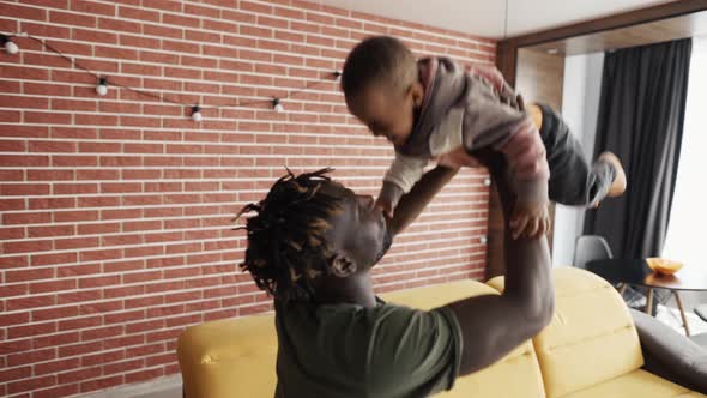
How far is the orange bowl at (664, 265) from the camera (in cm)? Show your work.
Edges: (645, 260), (682, 267)
Physical span ≈ 26.1 cm
Apparent span = √((682 − 645)² + (267 − 260)²) = 38 px
Focal length ≈ 480 px
Distance = focal length × physical span / apparent span = 480 × 26.1 / 38 = 329.7 cm
